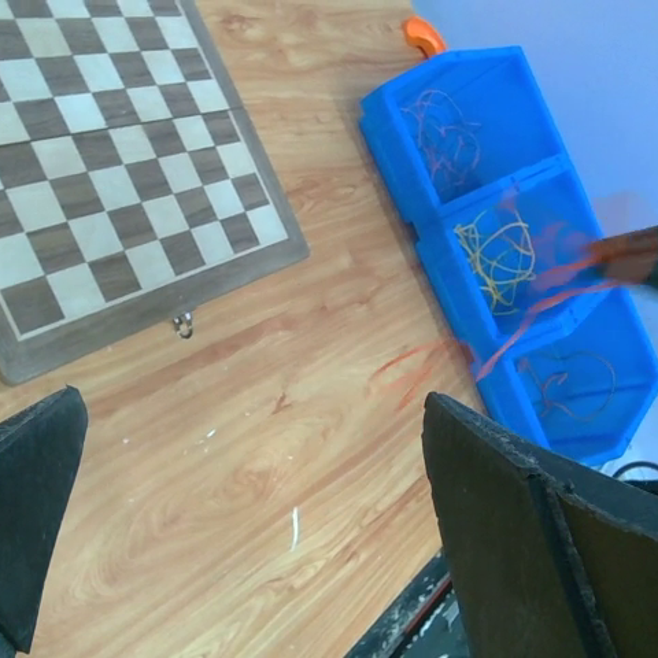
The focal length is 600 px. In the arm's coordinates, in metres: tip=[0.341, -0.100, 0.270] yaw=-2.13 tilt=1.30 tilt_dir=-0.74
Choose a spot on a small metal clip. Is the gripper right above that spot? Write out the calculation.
Small metal clip: at (183, 322)
Where the gripper would land: (1, 488)
Offset right in the picture ≈ 0.114 m
Offset up in the picture ≈ 0.133 m
Picture right, in the arm's axes = (cos(yaw), sin(yaw)) = (cos(-2.13), sin(-2.13)) = (-0.531, -0.848)
Picture up, in the arm's axes = (-sin(yaw), cos(yaw)) = (0.848, -0.531)
Move = offset right × picture right + offset up × picture up = 0.114 × (-0.531, -0.848) + 0.133 × (0.848, -0.531) = (0.052, -0.167) m
New position = tip + move = (0.341, -0.100) + (0.052, -0.167) = (0.393, -0.267) m
Distance to move = √(0.052² + (-0.167)²) = 0.175 m
Lined up (within 0.02 m)? 0.175 ≥ 0.02, so no
